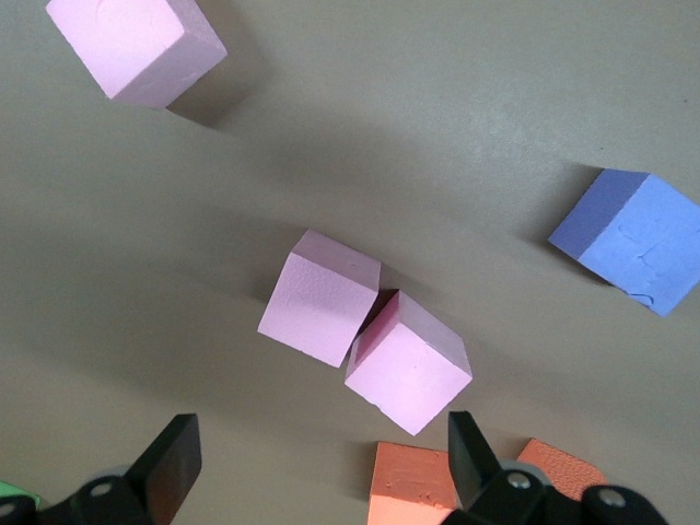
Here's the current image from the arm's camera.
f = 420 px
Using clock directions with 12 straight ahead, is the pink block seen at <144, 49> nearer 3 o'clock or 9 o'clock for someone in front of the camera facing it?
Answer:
3 o'clock
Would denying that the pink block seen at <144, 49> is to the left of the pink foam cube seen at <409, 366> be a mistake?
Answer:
yes
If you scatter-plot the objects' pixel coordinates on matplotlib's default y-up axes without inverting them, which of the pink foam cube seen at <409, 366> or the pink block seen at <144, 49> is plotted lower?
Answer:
the pink block
